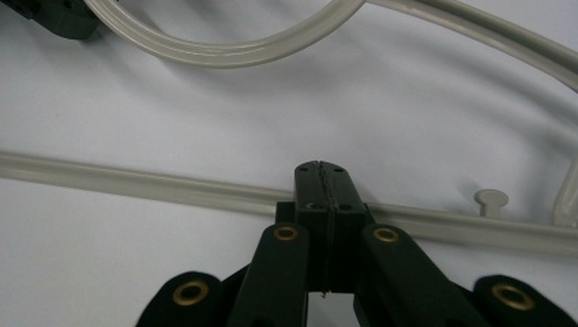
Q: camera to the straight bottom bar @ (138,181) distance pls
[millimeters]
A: Somewhere near 129mm.
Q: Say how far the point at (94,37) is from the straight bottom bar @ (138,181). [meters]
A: They're about 0.089m apart.
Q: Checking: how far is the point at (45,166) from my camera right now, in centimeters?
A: Depth: 13.2cm.
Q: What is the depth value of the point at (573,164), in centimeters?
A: Approximately 12.8cm.
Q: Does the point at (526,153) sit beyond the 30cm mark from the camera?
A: no
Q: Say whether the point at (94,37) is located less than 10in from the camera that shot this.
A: yes
